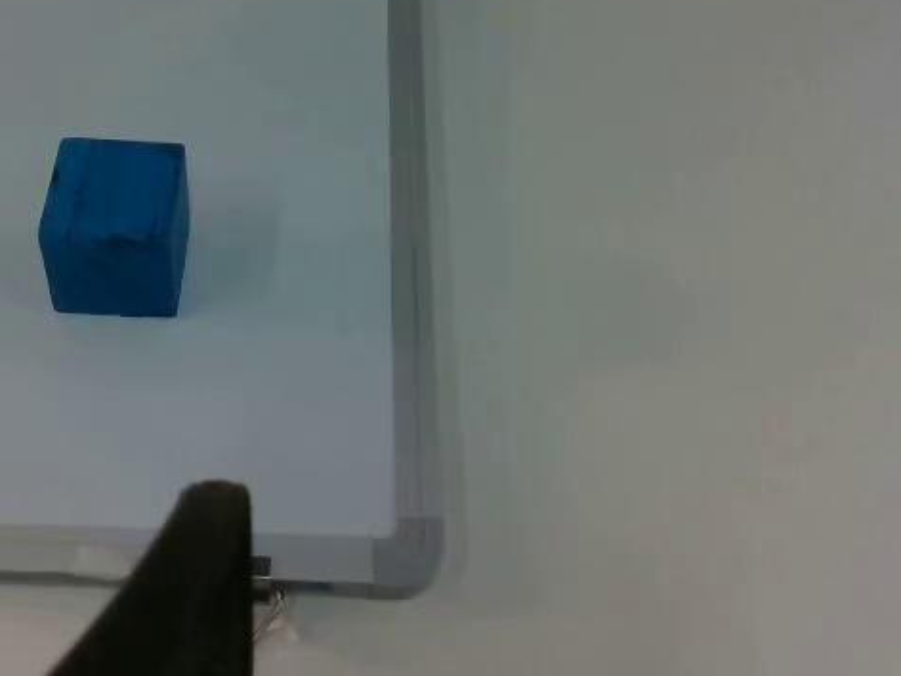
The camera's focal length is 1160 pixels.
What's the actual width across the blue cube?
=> I'd say 58 mm.
